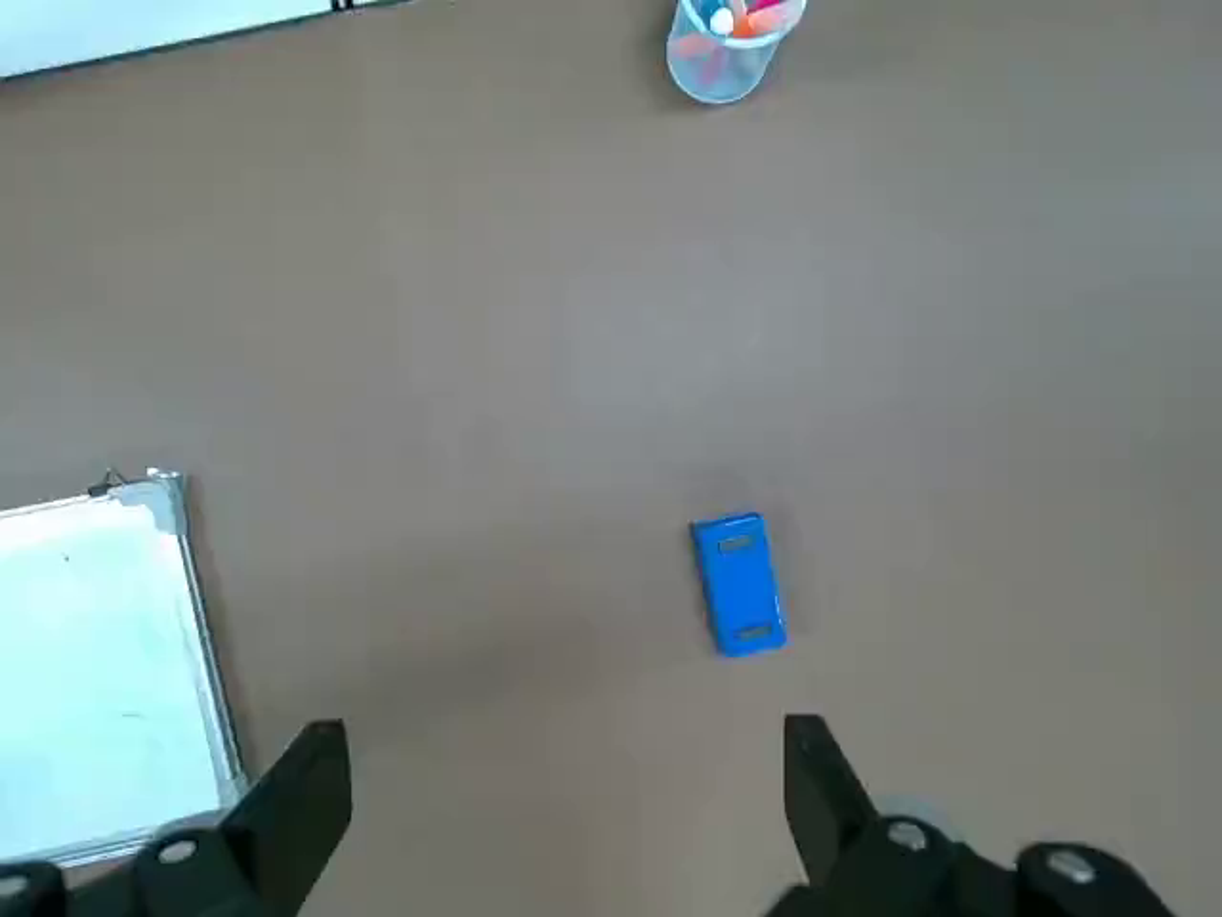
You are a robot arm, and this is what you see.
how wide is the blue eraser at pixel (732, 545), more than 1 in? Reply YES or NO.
YES
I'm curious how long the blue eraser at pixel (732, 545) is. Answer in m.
About 0.110 m, I think.
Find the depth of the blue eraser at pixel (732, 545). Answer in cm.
The depth is 57.5 cm.
